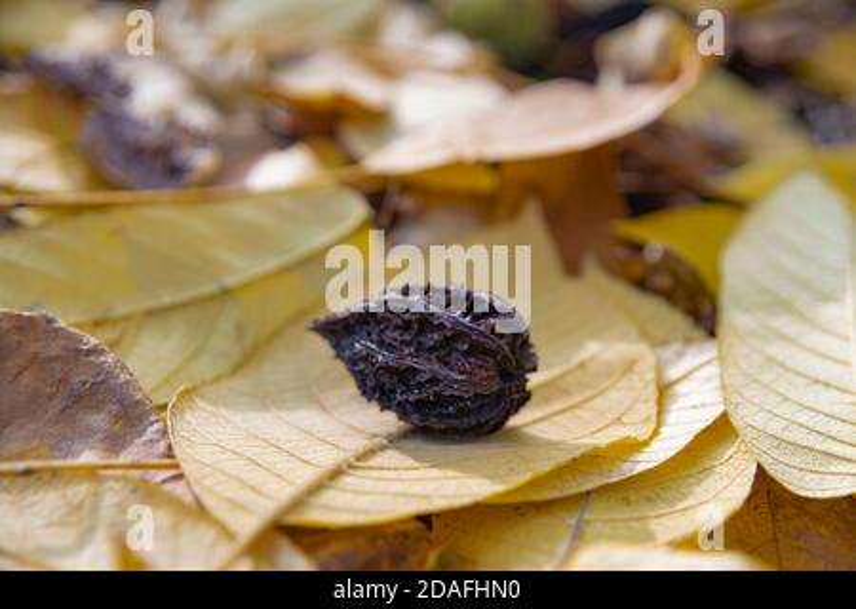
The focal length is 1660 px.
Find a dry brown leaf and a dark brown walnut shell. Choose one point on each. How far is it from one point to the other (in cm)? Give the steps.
Dry brown leaf: pixel (535, 124), depth ≈ 36.4 cm
Dark brown walnut shell: pixel (436, 356), depth ≈ 27.3 cm
Difference in the image plane ≈ 5.3 cm
Depth difference = 36.4 - 27.3 = 9.1 cm
Straight-line distance = √(difference in the image plane² + depth difference²) = √(5.3² + 9.1²) = 10.5 cm
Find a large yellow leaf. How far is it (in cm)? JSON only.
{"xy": [375, 457], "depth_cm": 26.4}
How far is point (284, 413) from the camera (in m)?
0.28
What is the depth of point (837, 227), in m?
0.33
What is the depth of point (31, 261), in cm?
30.3
